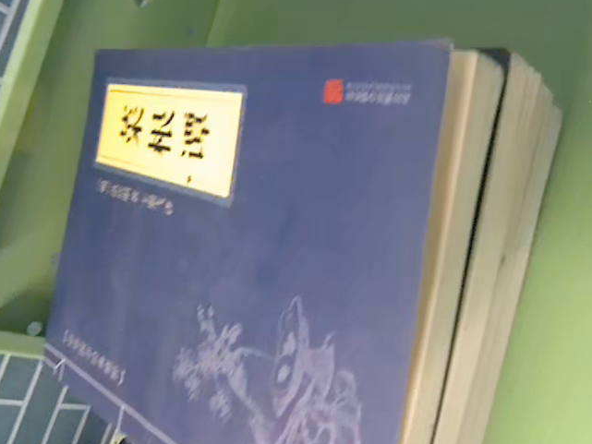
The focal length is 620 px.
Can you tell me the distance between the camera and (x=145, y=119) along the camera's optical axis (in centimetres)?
23.6

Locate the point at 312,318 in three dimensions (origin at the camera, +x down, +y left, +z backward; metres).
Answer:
(0.024, -0.005, -0.165)

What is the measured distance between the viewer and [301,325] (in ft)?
0.551

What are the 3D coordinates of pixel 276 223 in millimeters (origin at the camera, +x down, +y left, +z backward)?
(1, 5, -177)

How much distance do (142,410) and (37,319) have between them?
0.096m

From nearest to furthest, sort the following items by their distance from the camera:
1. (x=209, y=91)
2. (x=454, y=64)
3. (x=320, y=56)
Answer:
(x=454, y=64) → (x=320, y=56) → (x=209, y=91)

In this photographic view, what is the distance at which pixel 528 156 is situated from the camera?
0.167 metres

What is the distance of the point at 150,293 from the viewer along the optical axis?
0.224 meters

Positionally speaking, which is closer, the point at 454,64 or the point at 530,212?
the point at 454,64

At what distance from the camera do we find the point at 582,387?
6.41 inches

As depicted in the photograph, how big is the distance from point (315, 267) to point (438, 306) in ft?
0.117

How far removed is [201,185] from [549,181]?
108 millimetres

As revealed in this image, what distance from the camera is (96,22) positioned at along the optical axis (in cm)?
28.4

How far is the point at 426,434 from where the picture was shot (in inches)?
5.93

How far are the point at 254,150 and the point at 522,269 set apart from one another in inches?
3.32

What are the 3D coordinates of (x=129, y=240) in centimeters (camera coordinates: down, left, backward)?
(0.7, 6.1, -23.6)

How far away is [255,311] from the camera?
182 millimetres

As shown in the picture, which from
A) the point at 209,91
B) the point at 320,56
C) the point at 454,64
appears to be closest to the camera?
the point at 454,64

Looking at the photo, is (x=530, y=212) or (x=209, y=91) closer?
(x=530, y=212)

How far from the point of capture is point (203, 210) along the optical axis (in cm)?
20.5

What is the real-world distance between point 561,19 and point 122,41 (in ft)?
0.644

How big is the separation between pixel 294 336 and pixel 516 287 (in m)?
0.065
